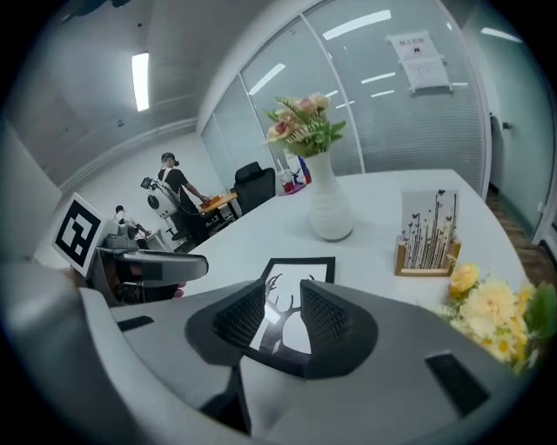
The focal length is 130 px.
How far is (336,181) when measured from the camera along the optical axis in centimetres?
25.9

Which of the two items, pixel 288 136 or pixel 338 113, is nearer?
pixel 288 136

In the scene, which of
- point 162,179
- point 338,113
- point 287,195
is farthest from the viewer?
point 162,179

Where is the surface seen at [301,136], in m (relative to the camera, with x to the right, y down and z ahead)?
(0.035, -0.139, 0.203)

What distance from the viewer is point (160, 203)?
1.207 m

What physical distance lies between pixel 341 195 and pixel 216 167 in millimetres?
3619

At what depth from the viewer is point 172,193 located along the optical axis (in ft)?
4.605

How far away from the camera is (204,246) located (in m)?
0.570

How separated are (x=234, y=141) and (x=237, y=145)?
0.102 meters

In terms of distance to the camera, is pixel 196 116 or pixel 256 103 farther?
pixel 196 116

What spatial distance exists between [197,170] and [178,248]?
2.005 m

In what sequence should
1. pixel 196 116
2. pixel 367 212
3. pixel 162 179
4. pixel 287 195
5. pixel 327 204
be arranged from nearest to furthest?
pixel 327 204, pixel 367 212, pixel 287 195, pixel 162 179, pixel 196 116

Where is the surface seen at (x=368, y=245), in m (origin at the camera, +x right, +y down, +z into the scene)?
(0.189, 0.059, 0.250)

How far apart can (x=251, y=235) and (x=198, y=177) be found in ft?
11.129

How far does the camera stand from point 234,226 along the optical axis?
0.658 meters

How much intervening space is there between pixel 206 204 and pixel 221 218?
13.15 inches

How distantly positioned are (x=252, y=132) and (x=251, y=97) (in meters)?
0.491

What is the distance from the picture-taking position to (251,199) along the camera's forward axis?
4.611 feet

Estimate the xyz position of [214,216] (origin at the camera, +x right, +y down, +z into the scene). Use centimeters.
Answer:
(-159.0, -3.3, 295.4)

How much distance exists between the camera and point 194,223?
5.740 ft

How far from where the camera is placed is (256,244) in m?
0.419

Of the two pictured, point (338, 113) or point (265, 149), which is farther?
point (265, 149)

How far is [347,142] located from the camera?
101.6 centimetres
